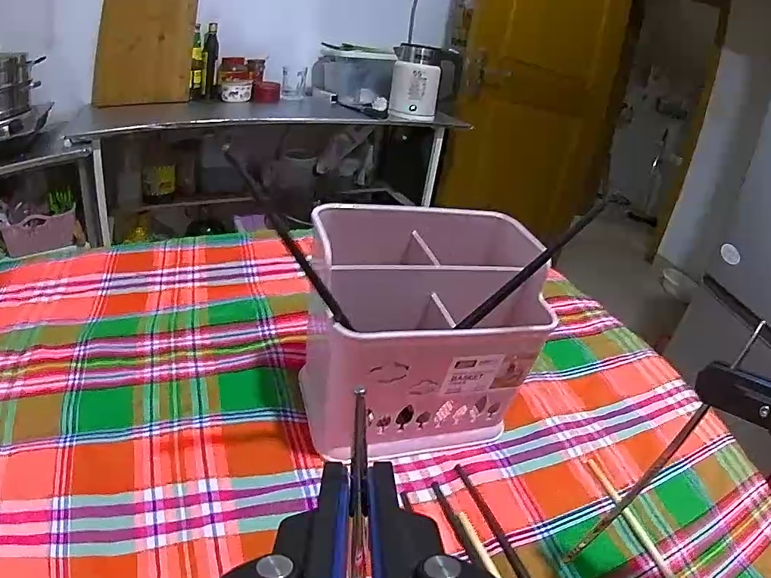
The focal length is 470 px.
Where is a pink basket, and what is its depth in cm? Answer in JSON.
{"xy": [427, 386], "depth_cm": 28.5}
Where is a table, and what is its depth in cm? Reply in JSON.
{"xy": [79, 432], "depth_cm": 28.3}
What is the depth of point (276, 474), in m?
0.29
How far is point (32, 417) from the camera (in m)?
0.28
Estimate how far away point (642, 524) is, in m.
0.28
